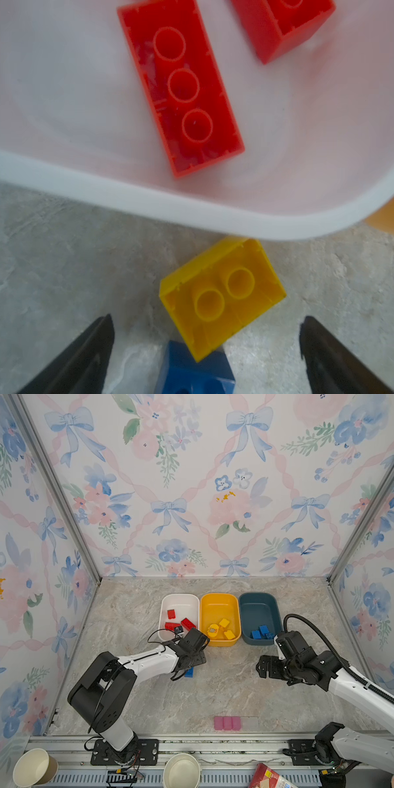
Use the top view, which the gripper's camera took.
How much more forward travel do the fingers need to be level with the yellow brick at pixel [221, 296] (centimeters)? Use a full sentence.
Looking down the gripper's axis, the fingertips are behind the yellow brick at pixel [221, 296] by 0.8 cm.
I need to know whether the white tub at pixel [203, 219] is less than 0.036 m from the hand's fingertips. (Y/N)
N.
